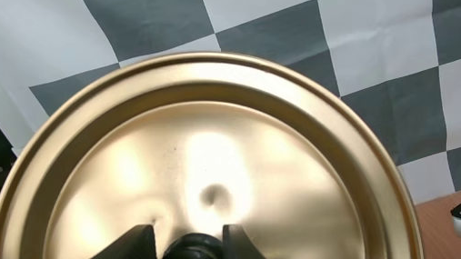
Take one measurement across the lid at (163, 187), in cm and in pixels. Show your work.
Physical span ≈ 16.5 cm
Endpoints: (14, 167), (415, 222)
Apparent span = sqrt((415 - 14)^2 + (222 - 167)^2) = 405 px
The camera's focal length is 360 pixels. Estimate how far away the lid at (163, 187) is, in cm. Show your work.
Depth = focal length * physical span / apparent span = 360 * 16.5 / 405 = 14.7 cm
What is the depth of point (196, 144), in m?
0.15
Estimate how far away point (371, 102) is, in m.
0.57
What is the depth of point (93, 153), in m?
0.16
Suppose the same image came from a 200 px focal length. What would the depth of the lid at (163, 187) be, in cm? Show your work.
Depth = focal length * physical span / apparent span = 200 * 16.5 / 405 = 8.1 cm
